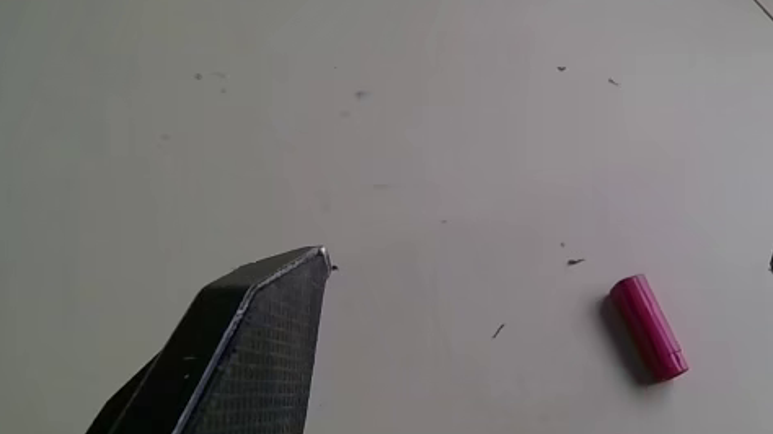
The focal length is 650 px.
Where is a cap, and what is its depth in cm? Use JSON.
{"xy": [648, 325], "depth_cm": 20.4}
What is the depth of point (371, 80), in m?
0.24
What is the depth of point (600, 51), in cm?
27.6
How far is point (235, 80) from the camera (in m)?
0.23
